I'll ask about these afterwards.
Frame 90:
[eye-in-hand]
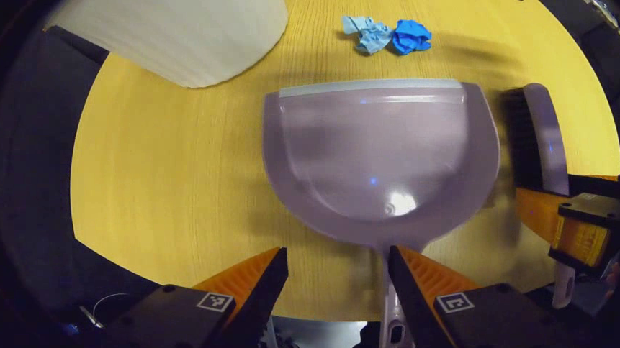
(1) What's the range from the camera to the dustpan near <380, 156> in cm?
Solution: 20.2
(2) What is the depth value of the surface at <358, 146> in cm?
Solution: 20.5
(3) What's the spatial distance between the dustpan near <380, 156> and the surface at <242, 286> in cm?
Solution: 16.4
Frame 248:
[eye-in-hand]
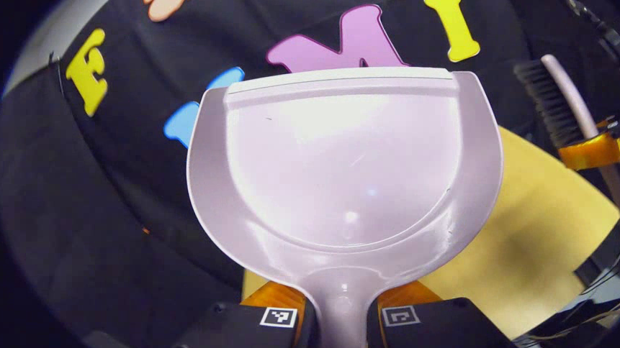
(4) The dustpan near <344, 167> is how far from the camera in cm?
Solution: 14.2
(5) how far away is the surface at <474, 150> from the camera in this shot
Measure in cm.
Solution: 11.8
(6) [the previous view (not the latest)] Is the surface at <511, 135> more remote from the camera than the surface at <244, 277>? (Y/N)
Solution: Y
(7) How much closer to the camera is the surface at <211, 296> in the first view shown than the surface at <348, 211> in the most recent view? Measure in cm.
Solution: 5.9
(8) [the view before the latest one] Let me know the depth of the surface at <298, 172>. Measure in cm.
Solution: 21.1
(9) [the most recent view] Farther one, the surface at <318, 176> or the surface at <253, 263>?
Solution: surface at <318, 176>
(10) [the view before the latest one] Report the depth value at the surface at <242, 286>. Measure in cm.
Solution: 9.8
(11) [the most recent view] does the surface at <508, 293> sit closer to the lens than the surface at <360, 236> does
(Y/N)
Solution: N
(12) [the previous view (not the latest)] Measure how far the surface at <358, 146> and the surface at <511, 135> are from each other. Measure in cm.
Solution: 18.6
